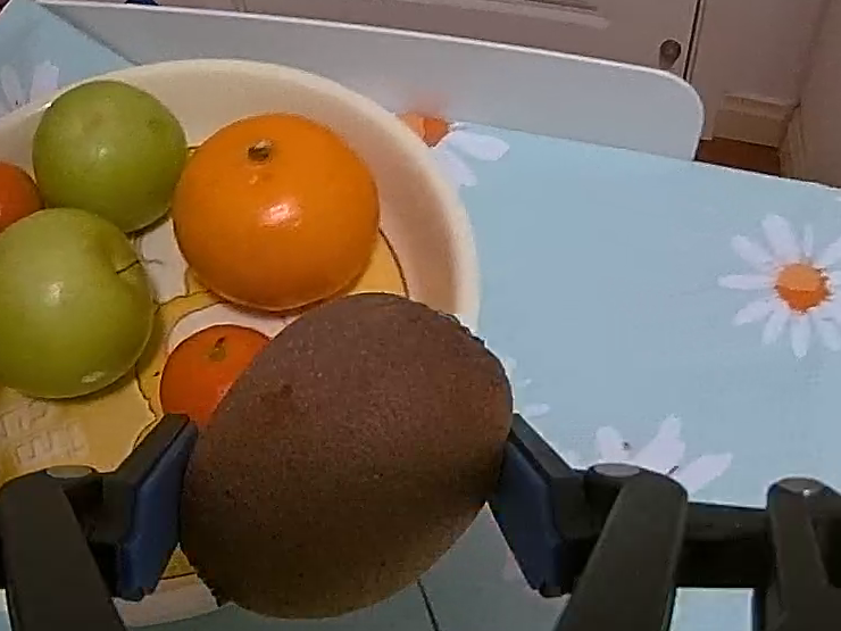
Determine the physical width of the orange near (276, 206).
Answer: 6.0 cm
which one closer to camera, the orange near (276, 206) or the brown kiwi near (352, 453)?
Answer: the brown kiwi
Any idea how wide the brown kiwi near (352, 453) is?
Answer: 5.6 cm
